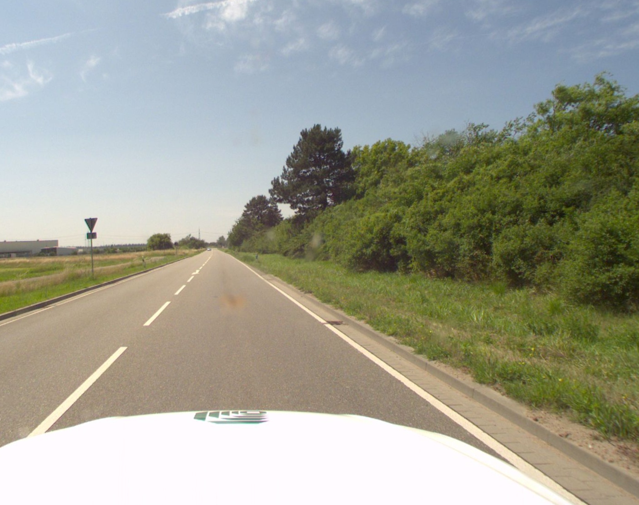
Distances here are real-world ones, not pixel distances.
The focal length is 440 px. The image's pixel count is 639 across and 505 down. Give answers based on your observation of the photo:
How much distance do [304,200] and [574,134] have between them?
84.8 ft

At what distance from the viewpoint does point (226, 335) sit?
7.65 metres

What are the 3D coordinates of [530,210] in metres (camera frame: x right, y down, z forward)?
(5.39, -1.12, 13.39)

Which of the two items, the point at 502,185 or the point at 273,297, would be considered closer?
the point at 273,297

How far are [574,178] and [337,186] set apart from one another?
1392 inches

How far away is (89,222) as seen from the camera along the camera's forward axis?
21344mm

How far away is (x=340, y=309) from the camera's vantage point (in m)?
10.2

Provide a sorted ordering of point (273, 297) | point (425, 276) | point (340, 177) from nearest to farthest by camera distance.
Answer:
1. point (273, 297)
2. point (425, 276)
3. point (340, 177)

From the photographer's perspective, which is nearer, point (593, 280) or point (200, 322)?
point (200, 322)

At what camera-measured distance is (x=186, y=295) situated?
46.0 ft

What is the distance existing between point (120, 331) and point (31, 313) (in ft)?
18.7

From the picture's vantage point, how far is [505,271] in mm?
12810

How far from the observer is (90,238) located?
21.3 metres

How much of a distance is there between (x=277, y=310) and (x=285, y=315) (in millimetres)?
825

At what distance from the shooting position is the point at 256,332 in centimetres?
791

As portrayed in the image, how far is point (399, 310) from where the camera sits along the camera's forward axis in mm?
9989

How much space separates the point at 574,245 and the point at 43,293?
1612 cm

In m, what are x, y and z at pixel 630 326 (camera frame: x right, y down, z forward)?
(4.77, 1.16, 8.36)

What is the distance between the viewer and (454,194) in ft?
56.1

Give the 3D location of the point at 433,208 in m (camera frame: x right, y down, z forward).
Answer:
(3.80, -1.56, 17.00)

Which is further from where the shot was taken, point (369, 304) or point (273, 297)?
point (273, 297)

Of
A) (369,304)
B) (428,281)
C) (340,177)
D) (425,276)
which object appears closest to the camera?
(369,304)

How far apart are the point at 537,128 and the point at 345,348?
18292mm
